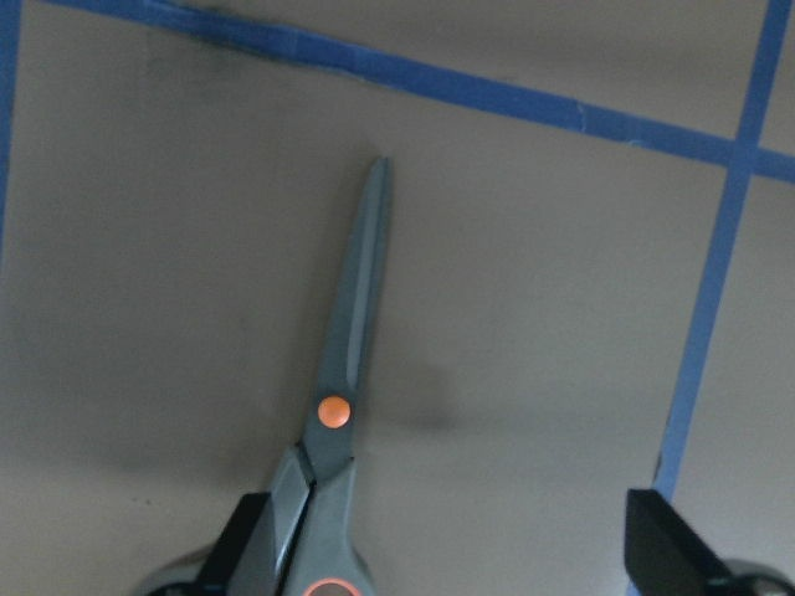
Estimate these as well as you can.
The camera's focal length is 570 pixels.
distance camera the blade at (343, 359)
18 centimetres
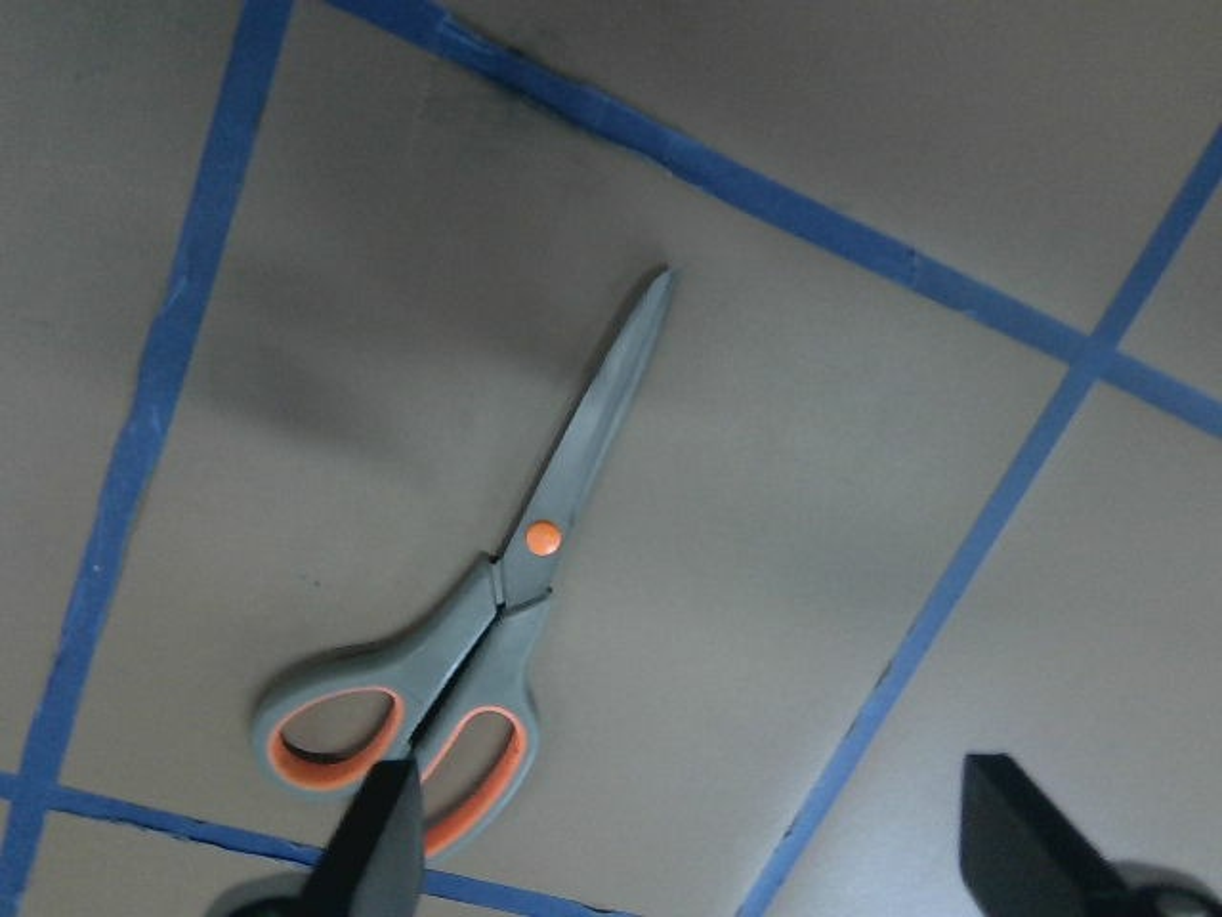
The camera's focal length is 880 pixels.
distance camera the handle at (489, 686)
26 centimetres
